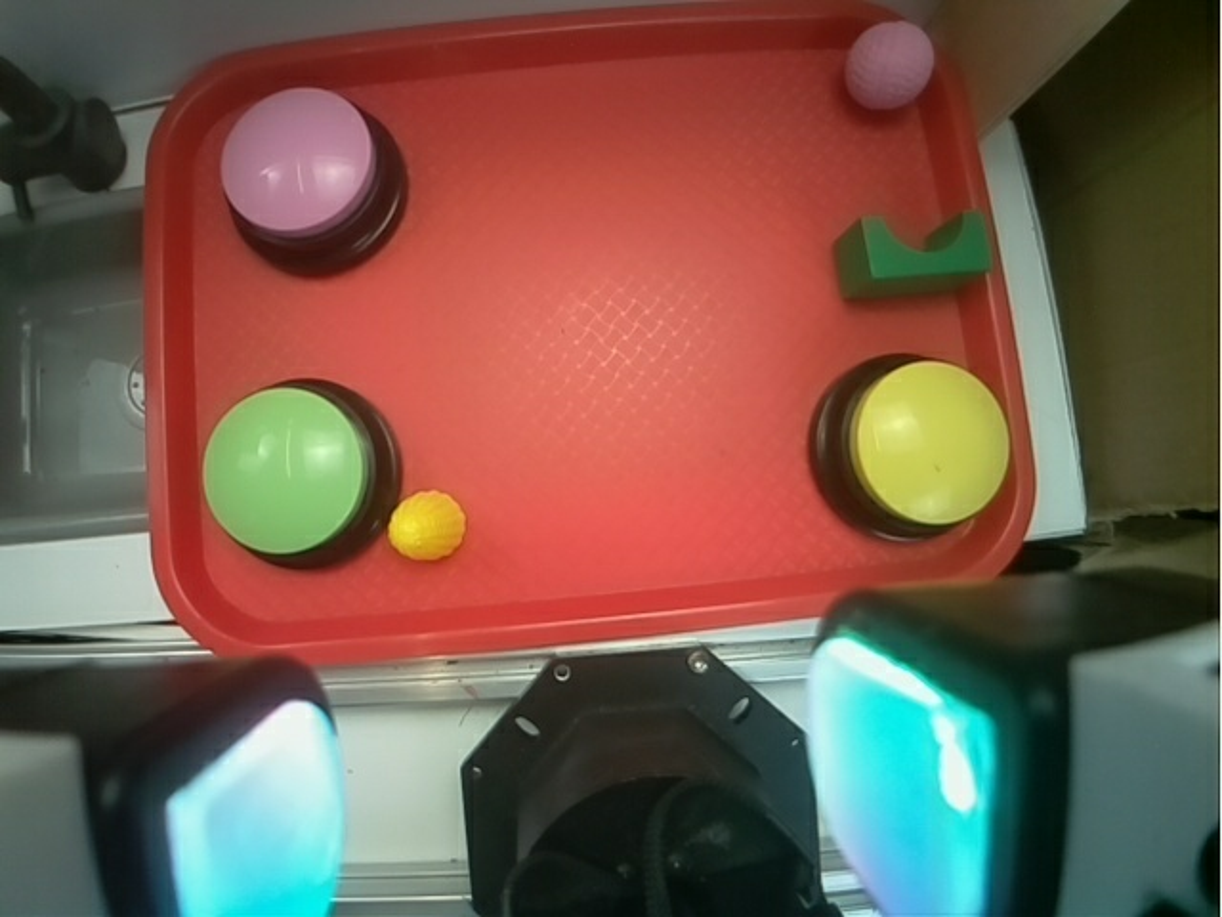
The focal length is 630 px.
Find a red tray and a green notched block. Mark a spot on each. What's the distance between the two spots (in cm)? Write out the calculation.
Red tray: at (573, 383), depth ≈ 30.6 cm
Green notched block: at (909, 256), depth ≈ 28.5 cm
Gap in the image plane ≈ 16.6 cm
Depth gap = 30.6 - 28.5 = 2.1 cm
Distance = √(gap in the image plane² + depth gap²) = √(16.6² + 2.1²) = 16.7 cm
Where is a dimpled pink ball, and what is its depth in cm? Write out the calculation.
Pixel: (888, 63)
Edges: (844, 65), (934, 65)
Size in the image = 934 - 844 = 90 px
Physical size ≈ 4.2 cm
Distance from the camera = focal length · physical size / size in the image = 630 · 4.2 / 90 = 29.4 cm
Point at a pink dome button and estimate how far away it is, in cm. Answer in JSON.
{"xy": [298, 163], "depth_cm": 28.5}
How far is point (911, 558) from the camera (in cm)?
30.6
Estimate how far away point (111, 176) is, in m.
0.314
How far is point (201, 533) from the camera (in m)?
0.302
